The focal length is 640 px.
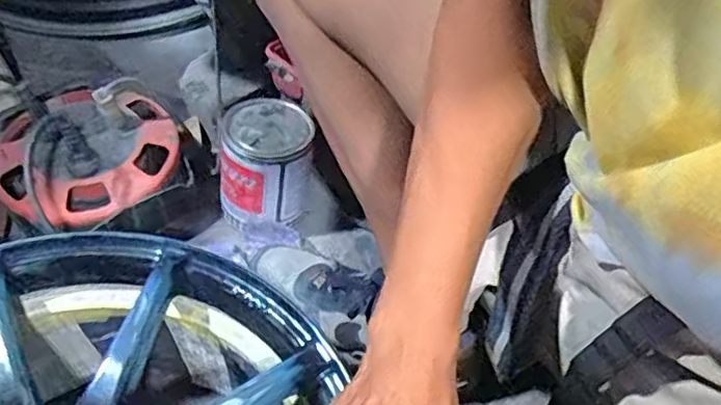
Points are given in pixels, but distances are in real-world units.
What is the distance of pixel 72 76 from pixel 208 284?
0.52 meters

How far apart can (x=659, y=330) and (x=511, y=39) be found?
18.1 cm

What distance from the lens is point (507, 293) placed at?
1.594 feet

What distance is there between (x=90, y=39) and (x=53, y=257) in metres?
0.53

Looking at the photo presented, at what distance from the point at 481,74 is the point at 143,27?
2.356ft

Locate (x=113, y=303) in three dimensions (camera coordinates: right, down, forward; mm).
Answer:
(-202, 83, 522)

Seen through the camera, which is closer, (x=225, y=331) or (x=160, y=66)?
(x=225, y=331)

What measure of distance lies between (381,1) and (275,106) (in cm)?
29.0

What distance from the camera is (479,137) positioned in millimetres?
376

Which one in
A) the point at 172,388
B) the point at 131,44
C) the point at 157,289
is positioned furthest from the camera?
the point at 131,44

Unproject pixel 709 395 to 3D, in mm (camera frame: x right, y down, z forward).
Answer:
(192, 106, 352)

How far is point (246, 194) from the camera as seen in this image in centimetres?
72.3

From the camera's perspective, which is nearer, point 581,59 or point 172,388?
point 581,59

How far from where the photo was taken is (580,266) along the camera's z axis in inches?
15.76

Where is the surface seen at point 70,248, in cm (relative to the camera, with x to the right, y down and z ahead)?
(-22.8, 3.6, 50.3)

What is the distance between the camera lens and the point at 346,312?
24.16 inches

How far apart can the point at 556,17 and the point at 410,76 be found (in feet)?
0.53

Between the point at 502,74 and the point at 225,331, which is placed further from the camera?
the point at 225,331

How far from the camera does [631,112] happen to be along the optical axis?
310 mm

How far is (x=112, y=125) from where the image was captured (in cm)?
72.1

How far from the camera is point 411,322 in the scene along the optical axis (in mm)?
365

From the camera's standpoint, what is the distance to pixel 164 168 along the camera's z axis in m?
0.72

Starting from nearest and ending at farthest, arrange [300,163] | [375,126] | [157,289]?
[157,289], [375,126], [300,163]
